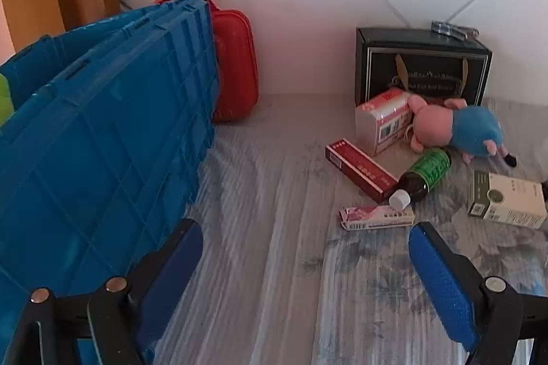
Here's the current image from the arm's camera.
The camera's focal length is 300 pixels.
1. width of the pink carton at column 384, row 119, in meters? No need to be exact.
0.11 meters, roughly.
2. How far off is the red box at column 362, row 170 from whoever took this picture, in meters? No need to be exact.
Roughly 0.46 meters.
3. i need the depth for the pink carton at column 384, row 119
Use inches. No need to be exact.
18 inches.
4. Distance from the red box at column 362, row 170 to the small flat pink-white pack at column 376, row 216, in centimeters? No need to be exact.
About 8 centimeters.
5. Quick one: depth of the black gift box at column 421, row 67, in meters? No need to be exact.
Estimated at 0.49 meters.
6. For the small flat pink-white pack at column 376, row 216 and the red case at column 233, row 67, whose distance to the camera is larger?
the red case
